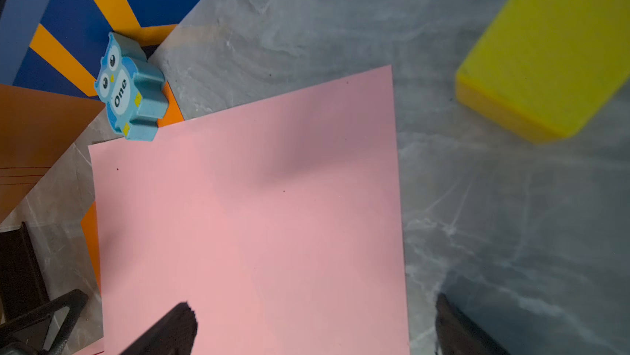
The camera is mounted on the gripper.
Operator: How should the TCP move, along its own three axes, to reach the pink sheet near x=249, y=211? Give it in cm.
Robot: 4.0 to the left; 0.3 up; 6.1 forward
